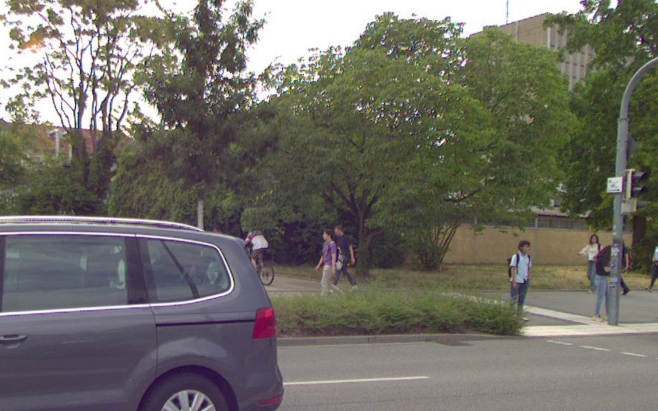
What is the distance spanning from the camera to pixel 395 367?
31.1 ft

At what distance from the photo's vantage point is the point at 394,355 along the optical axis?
35.0ft

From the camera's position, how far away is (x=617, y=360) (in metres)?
10.9

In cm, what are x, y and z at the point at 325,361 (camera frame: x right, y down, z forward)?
(-7, 204, 978)

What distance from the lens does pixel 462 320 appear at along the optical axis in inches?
534

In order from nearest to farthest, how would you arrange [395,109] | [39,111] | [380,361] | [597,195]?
[380,361] < [395,109] < [597,195] < [39,111]

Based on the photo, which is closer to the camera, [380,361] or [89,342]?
[89,342]

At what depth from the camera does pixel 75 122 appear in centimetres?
4259

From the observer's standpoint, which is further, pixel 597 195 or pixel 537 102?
pixel 597 195

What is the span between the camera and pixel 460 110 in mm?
18430

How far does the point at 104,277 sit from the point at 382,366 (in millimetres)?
5468

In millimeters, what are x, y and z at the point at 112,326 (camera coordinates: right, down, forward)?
(-1464, 792, 4672)

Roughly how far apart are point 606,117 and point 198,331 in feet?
96.2

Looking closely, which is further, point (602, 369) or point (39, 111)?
point (39, 111)

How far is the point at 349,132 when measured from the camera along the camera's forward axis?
2238 centimetres

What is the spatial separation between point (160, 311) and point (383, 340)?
7876 mm

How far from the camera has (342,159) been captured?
948 inches

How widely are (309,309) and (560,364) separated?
13.0 ft

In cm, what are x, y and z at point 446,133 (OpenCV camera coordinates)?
(273, -167, 1838)

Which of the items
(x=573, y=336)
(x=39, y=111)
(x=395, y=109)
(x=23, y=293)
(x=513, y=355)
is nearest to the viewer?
(x=23, y=293)

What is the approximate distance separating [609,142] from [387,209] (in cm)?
1650

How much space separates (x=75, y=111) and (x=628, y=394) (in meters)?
39.8

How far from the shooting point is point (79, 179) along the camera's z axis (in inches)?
1626
